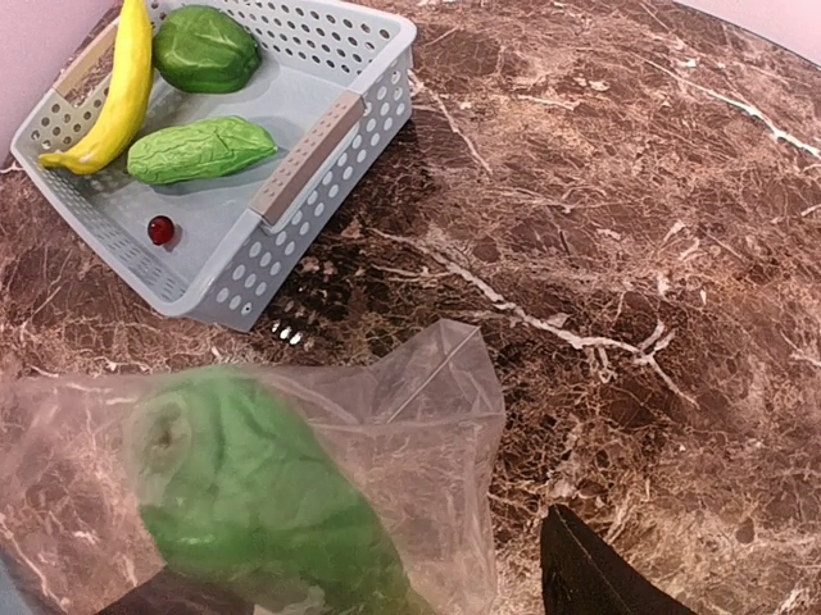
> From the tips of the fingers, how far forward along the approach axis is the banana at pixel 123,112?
Approximately 251mm
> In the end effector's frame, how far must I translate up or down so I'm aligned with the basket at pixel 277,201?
Up by 48mm
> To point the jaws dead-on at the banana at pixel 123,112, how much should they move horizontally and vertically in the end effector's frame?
Left by 217mm; up by 108mm
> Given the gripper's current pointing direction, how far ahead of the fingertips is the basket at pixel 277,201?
Approximately 135mm
